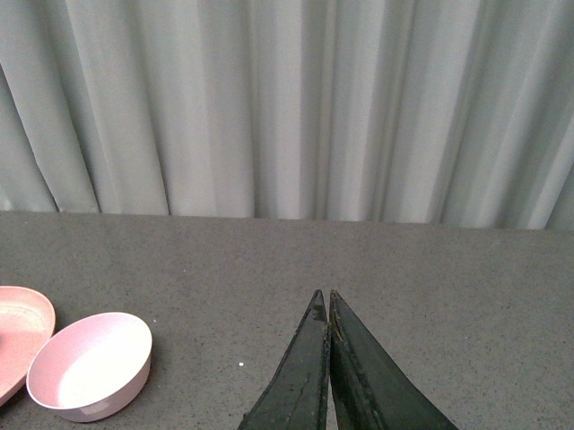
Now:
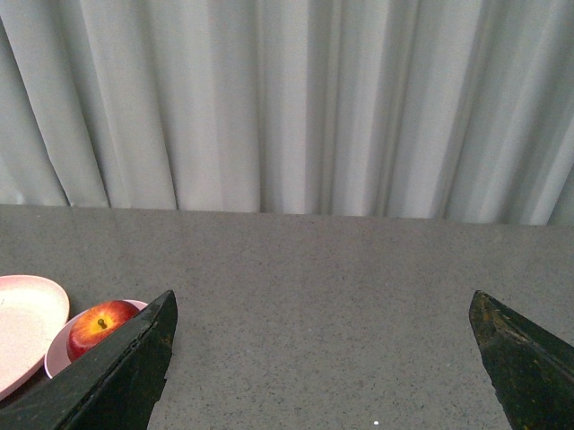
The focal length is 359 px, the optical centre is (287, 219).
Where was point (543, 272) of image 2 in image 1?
[541, 279]
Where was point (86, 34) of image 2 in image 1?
[73, 35]
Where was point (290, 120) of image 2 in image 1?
[284, 123]
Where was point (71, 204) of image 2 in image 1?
[60, 210]
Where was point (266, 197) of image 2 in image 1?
[260, 201]
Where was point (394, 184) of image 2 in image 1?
[390, 187]
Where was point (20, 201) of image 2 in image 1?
[7, 206]
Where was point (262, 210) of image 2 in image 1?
[256, 216]
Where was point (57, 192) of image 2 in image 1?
[46, 197]
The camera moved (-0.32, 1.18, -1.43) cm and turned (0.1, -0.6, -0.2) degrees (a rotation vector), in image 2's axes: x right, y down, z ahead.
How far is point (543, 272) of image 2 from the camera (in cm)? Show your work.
Match in image 1: (541, 279)
Lens distortion: small
With the camera's turn undone = (541, 279) rotated by (-0.1, 0.6, 0.2) degrees = (547, 281)
Shift in y = 281 - 272 = 9 px, too small to triangulate
Estimated depth ≈ 57.5 cm
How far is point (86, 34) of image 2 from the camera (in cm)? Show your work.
Match in image 1: (73, 35)
Lens distortion: small
With the camera's turn undone = (73, 35) rotated by (-0.1, 0.6, 0.2) degrees = (79, 36)
Shift in x = 79 - 86 = -7 px, too small to triangulate
Estimated depth ≈ 58.4 cm
